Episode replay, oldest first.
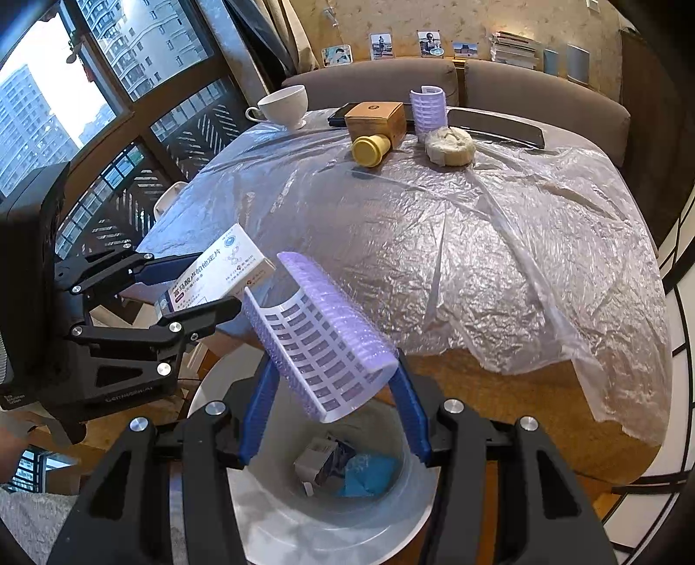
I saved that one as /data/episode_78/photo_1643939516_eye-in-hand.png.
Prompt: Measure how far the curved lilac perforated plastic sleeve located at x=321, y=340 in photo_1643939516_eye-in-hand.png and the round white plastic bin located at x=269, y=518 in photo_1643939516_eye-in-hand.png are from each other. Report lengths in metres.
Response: 0.301 metres

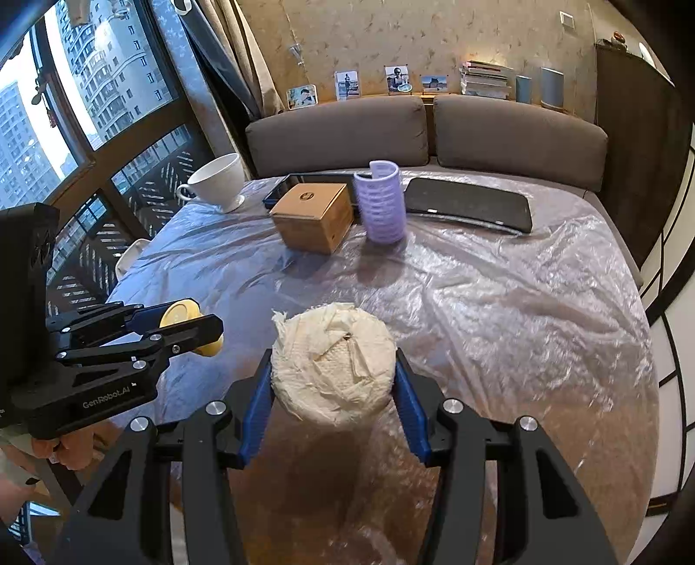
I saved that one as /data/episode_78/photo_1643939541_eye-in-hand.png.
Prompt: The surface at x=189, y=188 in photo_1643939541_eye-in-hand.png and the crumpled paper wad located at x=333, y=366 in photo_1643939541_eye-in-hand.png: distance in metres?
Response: 0.353 metres

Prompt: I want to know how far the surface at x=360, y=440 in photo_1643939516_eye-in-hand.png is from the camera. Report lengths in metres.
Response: 0.386 metres

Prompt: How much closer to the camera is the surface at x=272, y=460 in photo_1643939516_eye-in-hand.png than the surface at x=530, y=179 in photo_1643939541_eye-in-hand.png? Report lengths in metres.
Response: 0.568 metres

